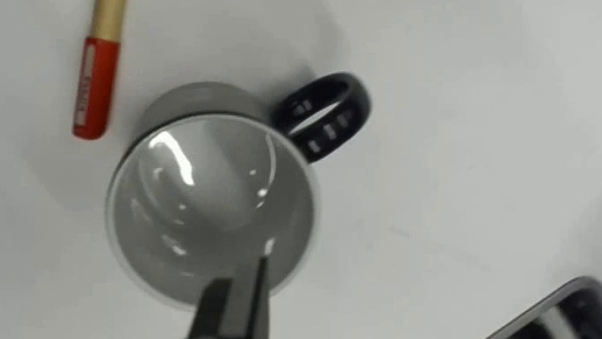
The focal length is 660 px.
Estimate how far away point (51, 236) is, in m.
0.338
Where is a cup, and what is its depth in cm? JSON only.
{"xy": [212, 193], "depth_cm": 33.8}
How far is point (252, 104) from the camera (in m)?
0.323
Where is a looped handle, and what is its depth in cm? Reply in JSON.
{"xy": [336, 93], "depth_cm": 29.8}
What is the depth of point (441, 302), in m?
0.391
